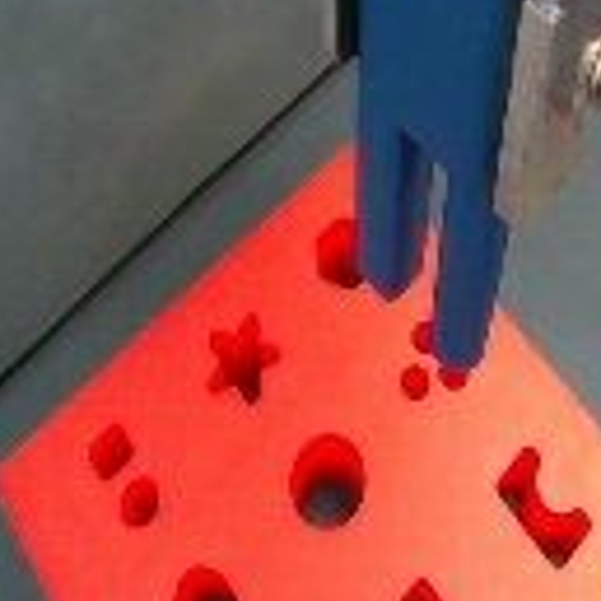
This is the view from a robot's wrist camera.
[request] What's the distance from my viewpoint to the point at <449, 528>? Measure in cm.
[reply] It's about 33.7 centimetres away.
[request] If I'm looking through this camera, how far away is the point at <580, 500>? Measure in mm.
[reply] 335 millimetres, roughly.
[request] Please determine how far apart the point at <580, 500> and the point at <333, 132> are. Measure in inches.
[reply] It's about 9.6 inches.
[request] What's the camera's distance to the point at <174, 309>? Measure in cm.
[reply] Maybe 39.1 centimetres.
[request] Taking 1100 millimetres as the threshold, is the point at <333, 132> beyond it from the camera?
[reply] no
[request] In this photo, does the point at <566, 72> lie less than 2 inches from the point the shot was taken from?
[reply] no
